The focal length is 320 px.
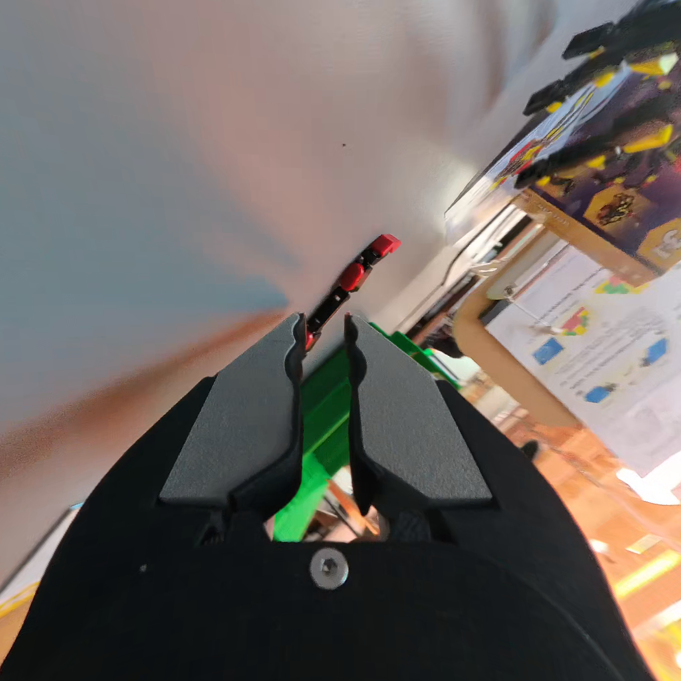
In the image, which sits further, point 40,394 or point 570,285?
point 570,285

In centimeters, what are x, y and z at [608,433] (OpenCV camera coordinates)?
(36.1, 12.7, 45.0)

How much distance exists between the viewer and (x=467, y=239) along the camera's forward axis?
37.8cm

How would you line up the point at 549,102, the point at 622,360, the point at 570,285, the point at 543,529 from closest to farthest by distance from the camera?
the point at 543,529 < the point at 549,102 < the point at 570,285 < the point at 622,360

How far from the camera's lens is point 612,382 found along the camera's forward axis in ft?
1.35

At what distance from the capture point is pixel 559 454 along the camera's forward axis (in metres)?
4.67

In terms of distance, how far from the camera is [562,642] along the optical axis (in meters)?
0.04

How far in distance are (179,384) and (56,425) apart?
0.04 m

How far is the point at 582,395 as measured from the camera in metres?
0.41

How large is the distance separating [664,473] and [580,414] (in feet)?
9.71

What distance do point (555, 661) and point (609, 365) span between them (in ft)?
1.52

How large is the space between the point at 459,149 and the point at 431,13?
86 millimetres

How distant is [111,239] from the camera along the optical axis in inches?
2.44

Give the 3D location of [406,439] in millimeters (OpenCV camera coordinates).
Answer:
(15, 24, 76)

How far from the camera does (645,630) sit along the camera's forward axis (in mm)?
2544

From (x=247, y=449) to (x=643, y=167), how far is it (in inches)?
14.22

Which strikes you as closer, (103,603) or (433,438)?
(103,603)

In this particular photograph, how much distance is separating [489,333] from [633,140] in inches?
11.59

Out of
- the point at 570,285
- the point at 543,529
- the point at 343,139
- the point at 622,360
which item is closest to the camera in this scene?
the point at 543,529

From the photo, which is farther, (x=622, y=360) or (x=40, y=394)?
(x=622, y=360)

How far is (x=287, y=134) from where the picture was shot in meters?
0.07

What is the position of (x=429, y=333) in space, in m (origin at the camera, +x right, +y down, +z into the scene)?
(0.496, -0.035, 1.843)

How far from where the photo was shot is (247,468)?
0.221 ft
